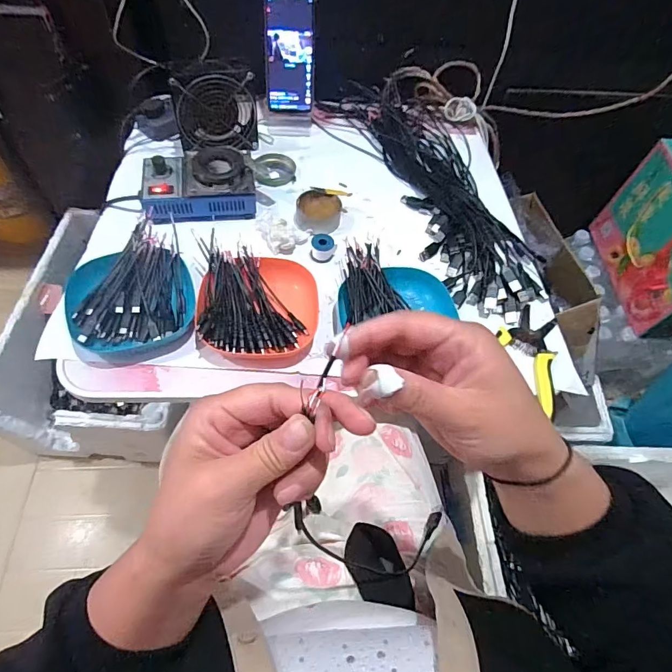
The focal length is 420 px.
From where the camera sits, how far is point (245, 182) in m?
0.58

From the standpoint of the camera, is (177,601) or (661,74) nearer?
(177,601)

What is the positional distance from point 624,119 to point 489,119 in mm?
344

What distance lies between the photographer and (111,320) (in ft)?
1.50

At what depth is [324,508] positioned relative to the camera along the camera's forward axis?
49.5 cm

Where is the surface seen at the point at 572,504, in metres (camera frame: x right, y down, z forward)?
(0.146, 0.105, 0.263)

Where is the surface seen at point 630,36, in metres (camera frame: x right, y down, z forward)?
(0.483, -0.491, 0.732)

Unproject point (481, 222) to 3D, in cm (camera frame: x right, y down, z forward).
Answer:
(19.8, -15.5, 58.9)

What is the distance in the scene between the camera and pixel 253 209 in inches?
23.28

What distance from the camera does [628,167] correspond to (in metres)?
0.94

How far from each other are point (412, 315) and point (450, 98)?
0.65 m

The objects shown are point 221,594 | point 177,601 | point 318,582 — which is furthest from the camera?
point 318,582

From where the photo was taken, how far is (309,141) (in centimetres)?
70.4

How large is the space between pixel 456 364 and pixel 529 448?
0.06 meters

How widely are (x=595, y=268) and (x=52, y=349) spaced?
109.1cm

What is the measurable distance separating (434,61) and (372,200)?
1.023ft

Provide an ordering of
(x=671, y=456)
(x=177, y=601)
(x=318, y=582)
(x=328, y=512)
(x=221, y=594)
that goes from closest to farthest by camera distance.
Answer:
(x=177, y=601)
(x=221, y=594)
(x=318, y=582)
(x=328, y=512)
(x=671, y=456)

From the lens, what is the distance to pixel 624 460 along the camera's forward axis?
2.232 ft

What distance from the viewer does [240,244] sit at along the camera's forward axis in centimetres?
51.0

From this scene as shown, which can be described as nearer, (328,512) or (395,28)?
(328,512)

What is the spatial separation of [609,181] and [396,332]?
1.00m

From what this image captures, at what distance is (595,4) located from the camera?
0.72 m

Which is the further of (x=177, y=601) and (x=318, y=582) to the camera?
(x=318, y=582)
